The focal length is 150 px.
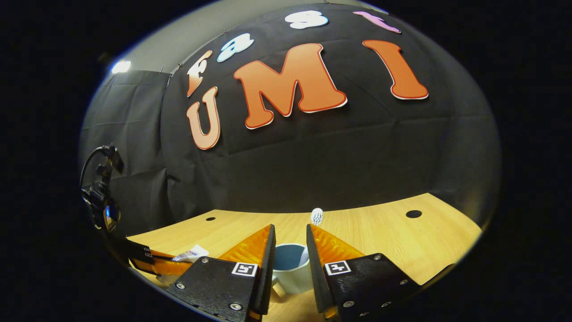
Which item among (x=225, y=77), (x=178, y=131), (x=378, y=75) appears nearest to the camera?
(x=378, y=75)

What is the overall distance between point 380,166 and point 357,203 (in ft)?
0.527

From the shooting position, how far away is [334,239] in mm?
105

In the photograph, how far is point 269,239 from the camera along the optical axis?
11.1cm

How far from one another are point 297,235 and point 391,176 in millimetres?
344

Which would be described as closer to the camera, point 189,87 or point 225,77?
point 225,77

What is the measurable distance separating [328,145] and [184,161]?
768mm

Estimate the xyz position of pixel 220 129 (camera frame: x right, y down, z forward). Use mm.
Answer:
(-281, -167, 543)

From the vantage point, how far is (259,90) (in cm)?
42.2

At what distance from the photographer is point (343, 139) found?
15.14 inches

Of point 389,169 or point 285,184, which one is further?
point 285,184

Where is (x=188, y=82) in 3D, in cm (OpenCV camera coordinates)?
(-57.6, -54.5, 55.6)

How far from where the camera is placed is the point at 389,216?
0.304 meters

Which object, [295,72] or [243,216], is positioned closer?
[295,72]

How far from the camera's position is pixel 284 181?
0.503m

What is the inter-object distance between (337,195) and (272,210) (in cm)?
27.3

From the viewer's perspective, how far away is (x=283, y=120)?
43.3 cm

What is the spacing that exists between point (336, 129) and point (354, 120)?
61mm

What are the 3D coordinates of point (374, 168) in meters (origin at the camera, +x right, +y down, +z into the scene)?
(0.262, 0.012, 0.374)

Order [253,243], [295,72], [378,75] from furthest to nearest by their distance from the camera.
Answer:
1. [295,72]
2. [378,75]
3. [253,243]

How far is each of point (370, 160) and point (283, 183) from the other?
30.4 cm

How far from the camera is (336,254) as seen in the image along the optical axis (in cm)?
8.1

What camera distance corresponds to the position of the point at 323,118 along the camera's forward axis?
0.385m
